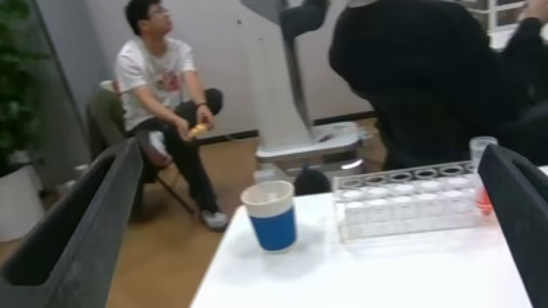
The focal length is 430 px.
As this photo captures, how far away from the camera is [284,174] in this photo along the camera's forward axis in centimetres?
234.8

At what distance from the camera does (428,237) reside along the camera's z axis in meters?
0.605

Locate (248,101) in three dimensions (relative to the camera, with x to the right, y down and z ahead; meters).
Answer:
(-0.213, -0.441, 3.664)

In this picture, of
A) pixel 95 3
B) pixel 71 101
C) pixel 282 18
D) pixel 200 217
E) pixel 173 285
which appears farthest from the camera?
pixel 95 3

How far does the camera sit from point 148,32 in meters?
2.176

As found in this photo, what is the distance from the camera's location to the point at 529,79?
1118mm

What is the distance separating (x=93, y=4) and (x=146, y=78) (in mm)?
1713

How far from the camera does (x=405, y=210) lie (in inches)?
24.74

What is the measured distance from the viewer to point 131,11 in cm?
219.9

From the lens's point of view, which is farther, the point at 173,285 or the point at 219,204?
the point at 219,204

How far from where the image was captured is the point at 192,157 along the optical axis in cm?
223.7

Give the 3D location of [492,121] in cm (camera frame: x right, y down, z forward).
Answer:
(56.6, -8.4, 112.3)

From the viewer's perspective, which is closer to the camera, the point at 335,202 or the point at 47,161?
the point at 335,202

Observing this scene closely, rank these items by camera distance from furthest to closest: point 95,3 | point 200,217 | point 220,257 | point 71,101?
point 95,3
point 71,101
point 200,217
point 220,257

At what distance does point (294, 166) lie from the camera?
7.661ft

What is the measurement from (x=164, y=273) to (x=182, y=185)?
97.8 cm

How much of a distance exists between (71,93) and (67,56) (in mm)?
275

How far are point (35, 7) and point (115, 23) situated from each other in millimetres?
719

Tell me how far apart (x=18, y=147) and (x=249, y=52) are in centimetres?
161.3

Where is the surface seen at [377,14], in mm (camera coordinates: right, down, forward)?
(257, -348, 1094)

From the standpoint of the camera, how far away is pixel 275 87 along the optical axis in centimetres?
223.2

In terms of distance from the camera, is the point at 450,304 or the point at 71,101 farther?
the point at 71,101

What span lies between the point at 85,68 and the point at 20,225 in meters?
1.239
